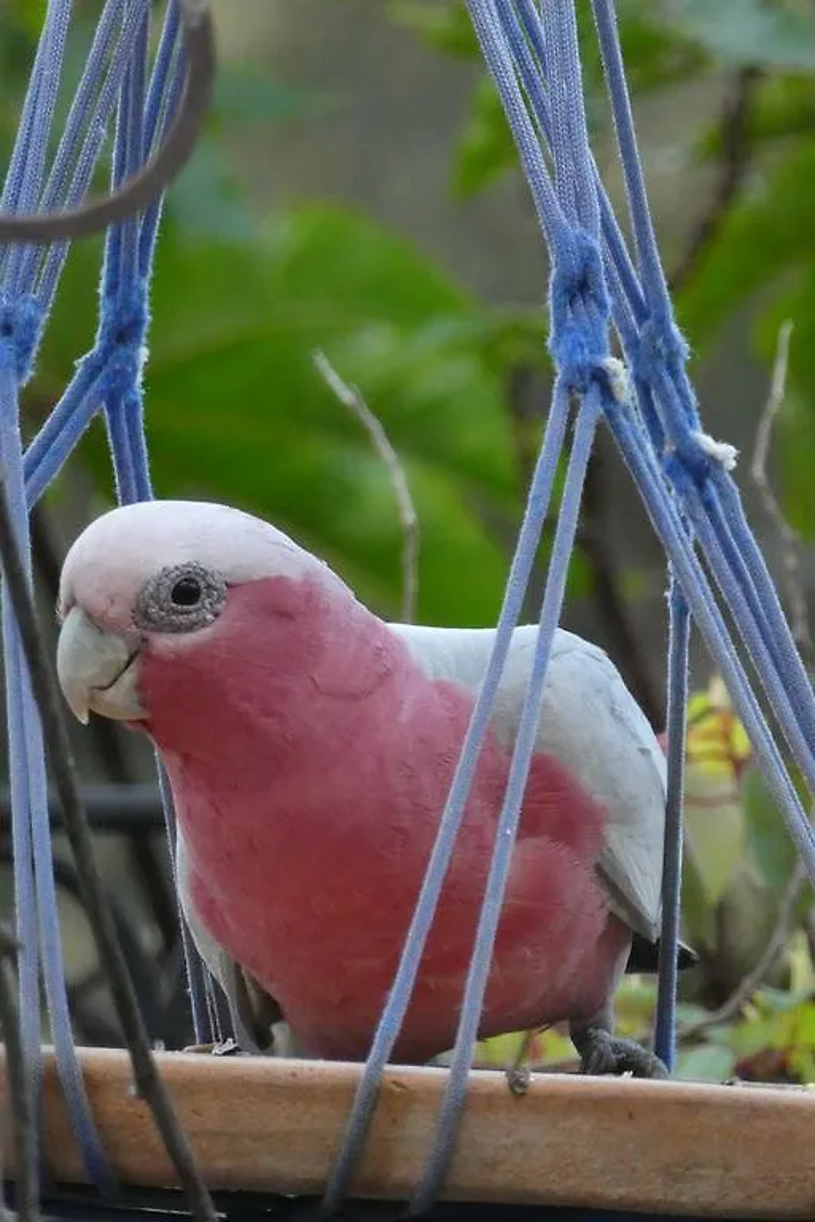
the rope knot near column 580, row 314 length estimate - 46 mm
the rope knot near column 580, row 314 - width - 17 mm
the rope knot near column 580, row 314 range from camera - 790 mm
